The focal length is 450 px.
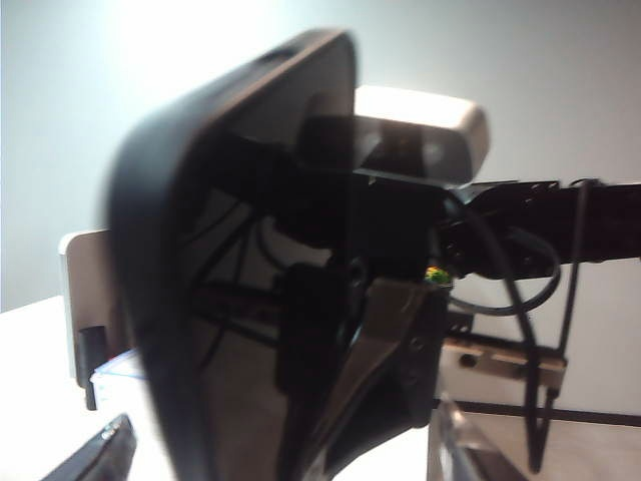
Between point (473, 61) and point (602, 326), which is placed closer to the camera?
point (473, 61)

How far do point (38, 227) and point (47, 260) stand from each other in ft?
0.567

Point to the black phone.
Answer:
(199,261)

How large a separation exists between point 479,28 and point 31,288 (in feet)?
8.160

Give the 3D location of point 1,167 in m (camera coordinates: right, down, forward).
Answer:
(-1.643, -0.370, 2.286)

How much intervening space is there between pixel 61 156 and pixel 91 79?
0.407 metres

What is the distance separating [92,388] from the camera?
908mm

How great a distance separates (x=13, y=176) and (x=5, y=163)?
0.248 feet

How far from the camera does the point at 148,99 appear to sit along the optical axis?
1.990m

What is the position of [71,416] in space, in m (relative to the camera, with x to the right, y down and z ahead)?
(-0.498, 0.338, 0.883)

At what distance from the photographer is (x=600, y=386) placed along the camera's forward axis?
2068 mm

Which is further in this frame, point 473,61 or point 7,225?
point 7,225

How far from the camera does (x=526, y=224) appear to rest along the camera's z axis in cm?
26.9

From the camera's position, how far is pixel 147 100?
199.2cm

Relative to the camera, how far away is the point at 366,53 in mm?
1731

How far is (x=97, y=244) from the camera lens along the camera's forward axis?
3.132 ft

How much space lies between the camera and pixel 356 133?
0.557 ft

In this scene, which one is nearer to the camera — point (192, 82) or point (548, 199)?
point (548, 199)
